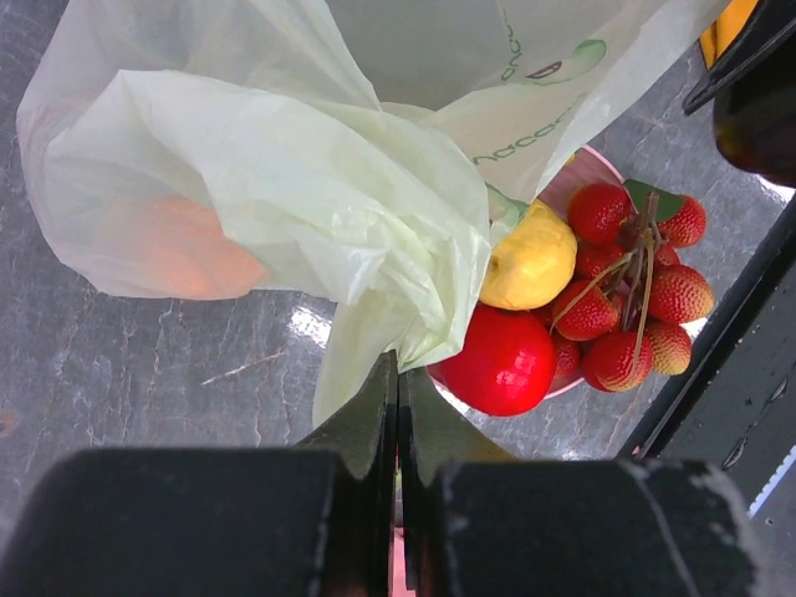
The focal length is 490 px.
<question>the plastic bag @ [264, 131] less than 5.1 centimeters from the end effector fingertips</question>
<answer>No</answer>
<question>So how far away from us is the pink plate @ [587, 168] in this picture? Roughly is fine.</question>
<answer>~34 centimeters</answer>
<question>Left/right offset of the pink plate @ [587, 168] with respect to the end effector? Roughly is fine.</question>
<answer>Right: 13 centimeters</answer>
